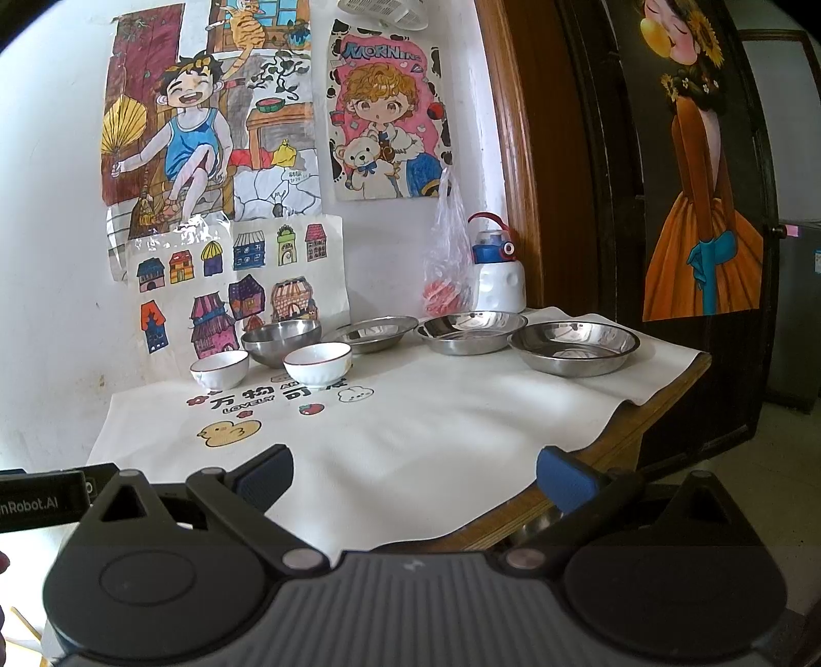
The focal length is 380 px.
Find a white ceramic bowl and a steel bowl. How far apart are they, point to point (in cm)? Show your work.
White ceramic bowl: at (320, 364), depth ≈ 42.0 cm
Steel bowl: at (443, 339), depth ≈ 49.0 cm
Gap across the image ≈ 14.6 cm
Depth gap = 49.0 - 42.0 = 7.0 cm
Straight-line distance = sqrt(gap across the image^2 + depth gap^2) = sqrt(14.6^2 + 7.0^2) = 16.2 cm
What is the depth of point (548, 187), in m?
0.668
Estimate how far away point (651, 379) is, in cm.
35.7
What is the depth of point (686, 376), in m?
0.358
